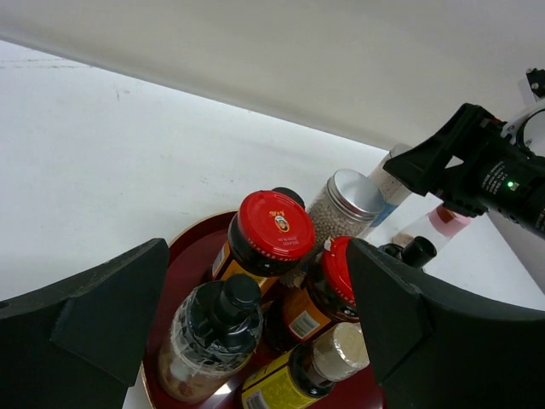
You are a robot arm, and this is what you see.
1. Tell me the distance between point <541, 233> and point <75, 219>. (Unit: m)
0.438 metres
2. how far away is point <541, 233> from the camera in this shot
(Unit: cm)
27.8 centimetres
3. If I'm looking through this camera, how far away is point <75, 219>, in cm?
34.5 centimetres
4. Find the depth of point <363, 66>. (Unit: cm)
62.4 centimetres
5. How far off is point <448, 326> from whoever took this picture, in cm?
6.7 centimetres
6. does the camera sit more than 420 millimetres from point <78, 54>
Yep
